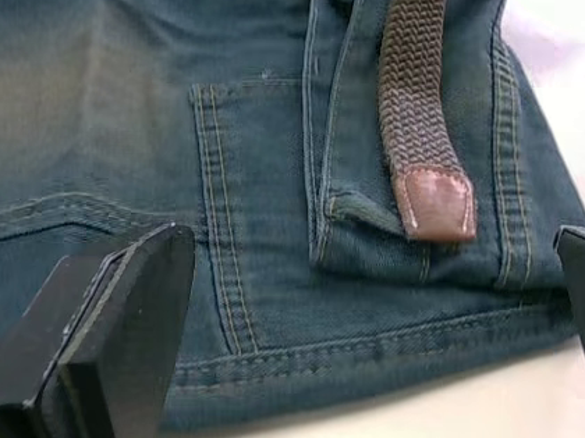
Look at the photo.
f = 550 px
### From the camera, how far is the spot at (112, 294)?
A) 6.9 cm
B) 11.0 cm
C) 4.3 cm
A

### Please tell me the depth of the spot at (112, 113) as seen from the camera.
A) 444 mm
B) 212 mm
B

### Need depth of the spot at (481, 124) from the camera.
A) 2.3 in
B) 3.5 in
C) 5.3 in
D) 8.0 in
D

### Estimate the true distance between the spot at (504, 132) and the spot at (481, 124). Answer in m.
0.009 m.

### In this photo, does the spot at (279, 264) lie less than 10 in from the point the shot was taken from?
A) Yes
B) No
A

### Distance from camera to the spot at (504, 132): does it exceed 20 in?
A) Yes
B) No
B

